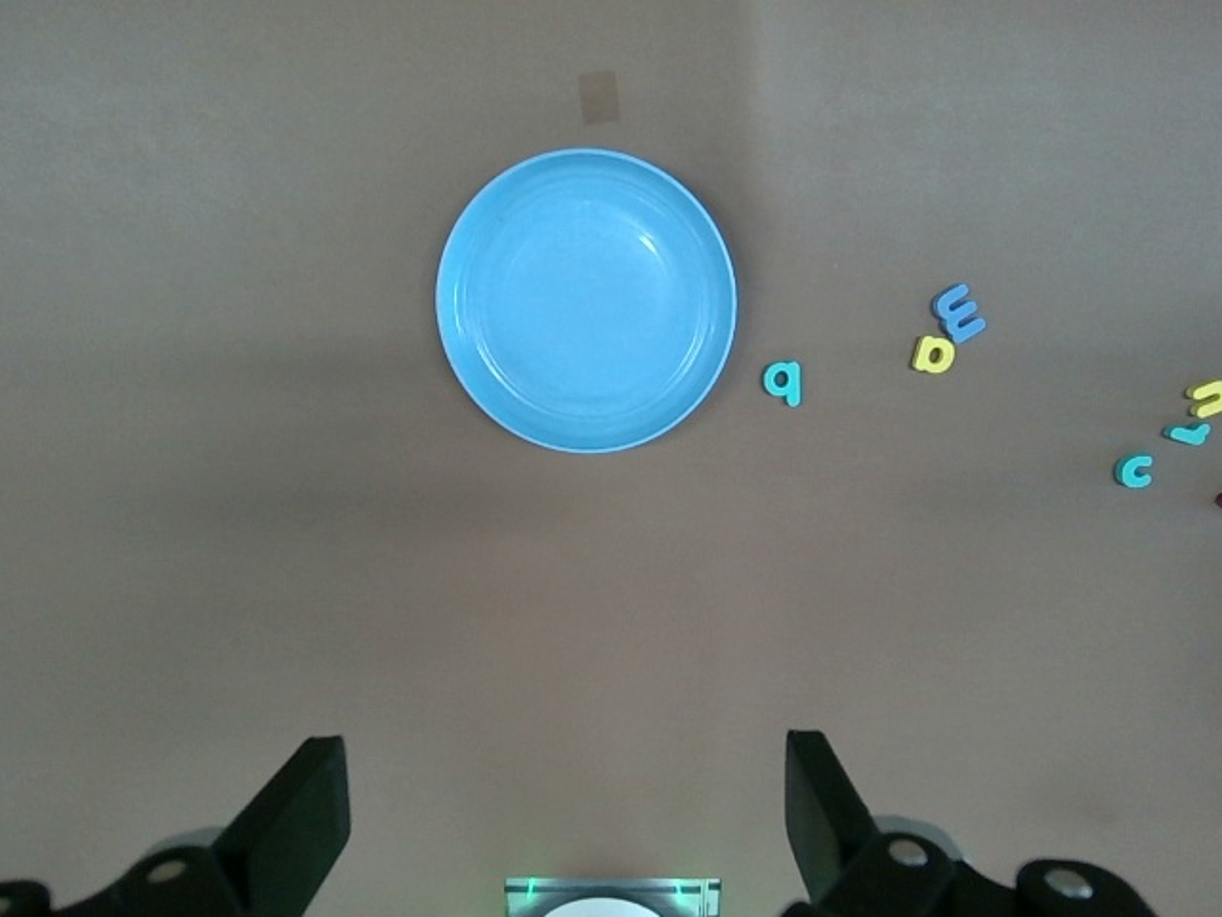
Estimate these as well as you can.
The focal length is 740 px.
Looking at the blue plate at pixel (x=587, y=300), how wide is it?
a: 19.6 centimeters
b: 4.9 centimeters
c: 12.4 centimeters
d: 7.8 centimeters
a
what is distance of the blue plate at pixel (x=587, y=300) to the camera
a: 31.8 centimeters
b: 50.5 centimeters
c: 20.0 centimeters
b
